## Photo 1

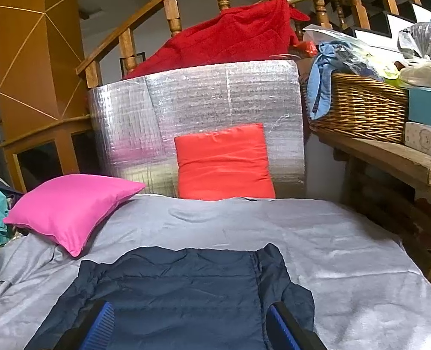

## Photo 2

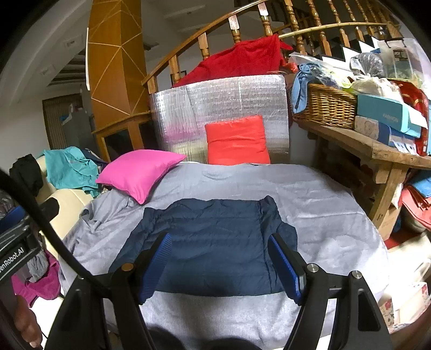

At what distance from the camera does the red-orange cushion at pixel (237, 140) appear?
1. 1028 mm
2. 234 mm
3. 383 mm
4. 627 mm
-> 1. 1028 mm
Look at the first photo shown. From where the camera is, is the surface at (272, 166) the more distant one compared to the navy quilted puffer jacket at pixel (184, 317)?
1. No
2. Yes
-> 2. Yes
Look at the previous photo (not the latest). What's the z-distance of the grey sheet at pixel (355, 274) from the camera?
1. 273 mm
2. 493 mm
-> 2. 493 mm
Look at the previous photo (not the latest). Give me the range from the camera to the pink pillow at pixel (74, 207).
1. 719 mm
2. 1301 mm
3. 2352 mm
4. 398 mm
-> 1. 719 mm
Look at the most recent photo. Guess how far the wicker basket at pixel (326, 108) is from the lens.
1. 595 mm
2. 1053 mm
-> 1. 595 mm
